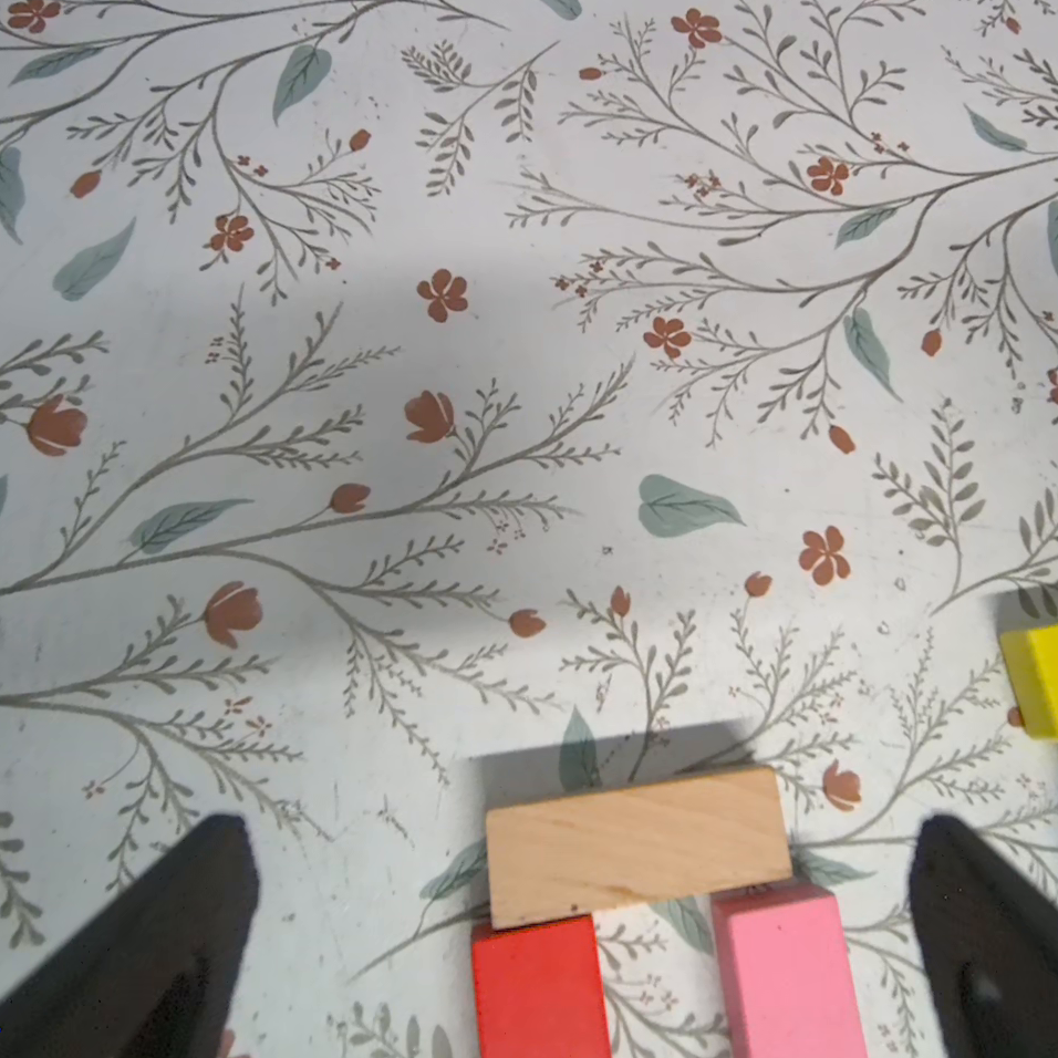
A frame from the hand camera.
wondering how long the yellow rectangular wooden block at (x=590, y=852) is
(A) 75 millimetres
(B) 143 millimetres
(A) 75 millimetres
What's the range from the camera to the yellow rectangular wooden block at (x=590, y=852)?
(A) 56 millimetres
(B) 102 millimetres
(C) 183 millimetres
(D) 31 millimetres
(C) 183 millimetres
